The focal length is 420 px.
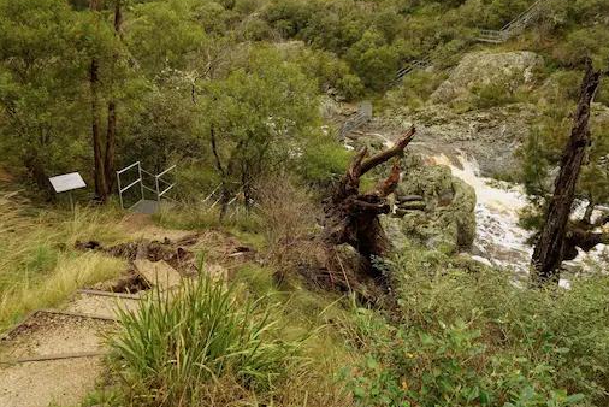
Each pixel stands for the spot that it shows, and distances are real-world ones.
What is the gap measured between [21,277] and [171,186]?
21.0 feet

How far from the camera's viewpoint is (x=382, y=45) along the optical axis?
29.6 m

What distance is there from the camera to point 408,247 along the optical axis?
4107mm

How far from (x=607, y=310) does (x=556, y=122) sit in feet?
36.3

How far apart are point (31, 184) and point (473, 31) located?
2826cm

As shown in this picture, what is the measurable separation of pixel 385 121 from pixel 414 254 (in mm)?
21223

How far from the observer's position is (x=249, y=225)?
1000cm

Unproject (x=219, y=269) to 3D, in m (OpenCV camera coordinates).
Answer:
(-1.18, 0.92, 5.92)

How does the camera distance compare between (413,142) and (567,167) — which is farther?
(413,142)

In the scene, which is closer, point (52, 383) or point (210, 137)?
point (52, 383)

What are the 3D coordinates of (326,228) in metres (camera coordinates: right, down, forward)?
(0.38, 0.42, 7.26)

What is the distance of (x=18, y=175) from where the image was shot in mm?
8562

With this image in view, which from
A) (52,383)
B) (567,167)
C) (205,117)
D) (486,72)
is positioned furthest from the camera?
(486,72)

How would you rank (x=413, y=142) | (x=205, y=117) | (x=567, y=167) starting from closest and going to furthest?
(x=567, y=167) → (x=205, y=117) → (x=413, y=142)

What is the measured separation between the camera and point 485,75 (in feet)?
81.7

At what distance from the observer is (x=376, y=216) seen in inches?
279

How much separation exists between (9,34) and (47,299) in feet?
16.9

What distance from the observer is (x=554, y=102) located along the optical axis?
67.8 ft

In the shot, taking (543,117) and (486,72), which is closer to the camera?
(543,117)

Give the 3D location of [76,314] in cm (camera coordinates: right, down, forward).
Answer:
(-212, 103, 393)

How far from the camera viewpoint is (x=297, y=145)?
38.0 feet

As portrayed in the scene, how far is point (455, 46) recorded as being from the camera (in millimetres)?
28009

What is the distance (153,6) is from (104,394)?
12.4 meters
